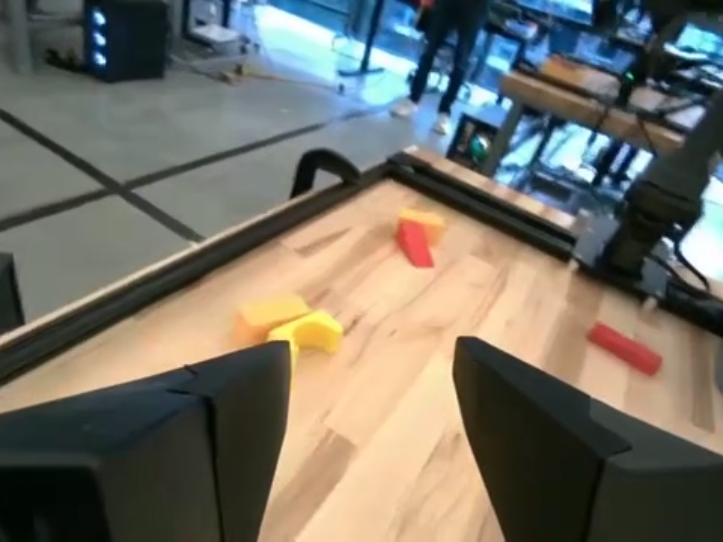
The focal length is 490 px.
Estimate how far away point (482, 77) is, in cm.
443.1
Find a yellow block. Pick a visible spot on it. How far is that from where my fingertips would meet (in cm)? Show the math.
Where the fingertips would meet: pixel (371, 361), depth ≈ 11.0 cm
Yellow block: pixel (262, 315), depth ≈ 42.8 cm
Forward = object depth − fingertip depth = 42.8 − 11.0 = 31.8 cm
Right of the fingertips ≈ -6.5 cm
Down from the fingertips ≈ 1.6 cm
Distance = √(forward² + right² + down²) = √(31.8² + (-6.5)² + 1.6²) = 32.5 cm
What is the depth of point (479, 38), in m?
4.25
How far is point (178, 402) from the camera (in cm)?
6.2
